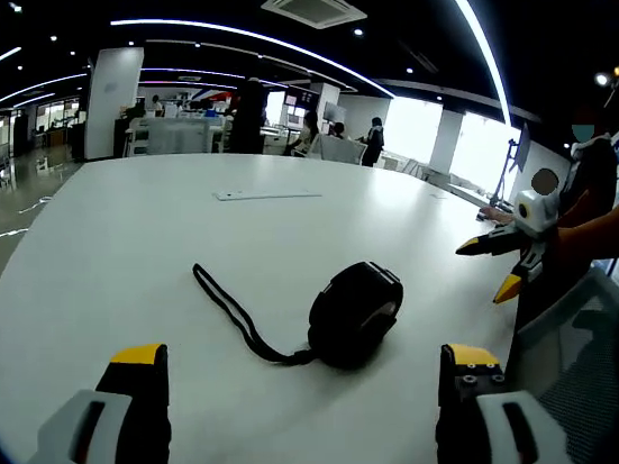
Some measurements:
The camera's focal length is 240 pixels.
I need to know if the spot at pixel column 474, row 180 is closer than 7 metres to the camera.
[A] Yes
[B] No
A

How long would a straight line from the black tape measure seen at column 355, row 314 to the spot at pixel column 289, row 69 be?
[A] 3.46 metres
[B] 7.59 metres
B

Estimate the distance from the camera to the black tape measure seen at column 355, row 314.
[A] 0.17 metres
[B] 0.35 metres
A

